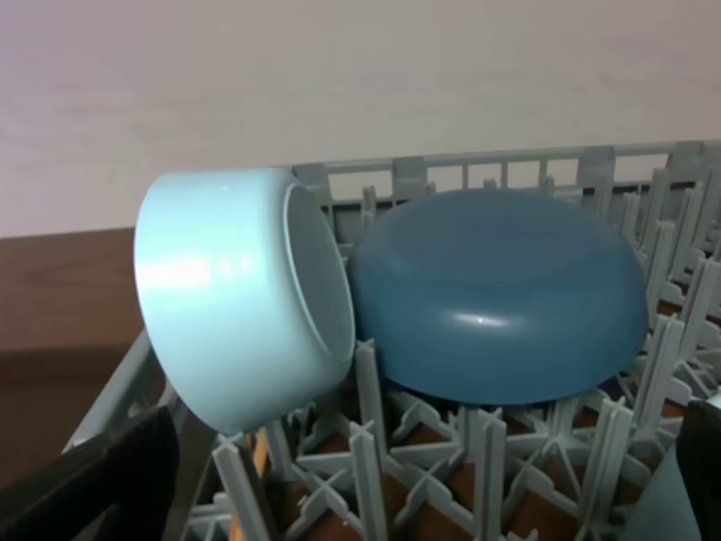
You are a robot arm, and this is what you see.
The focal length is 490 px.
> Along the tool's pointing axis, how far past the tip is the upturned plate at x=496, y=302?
15 cm
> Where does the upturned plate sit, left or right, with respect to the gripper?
right
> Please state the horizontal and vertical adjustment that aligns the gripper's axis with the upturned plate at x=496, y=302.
right by 3 cm / down by 5 cm
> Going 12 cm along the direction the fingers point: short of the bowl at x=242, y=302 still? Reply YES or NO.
NO
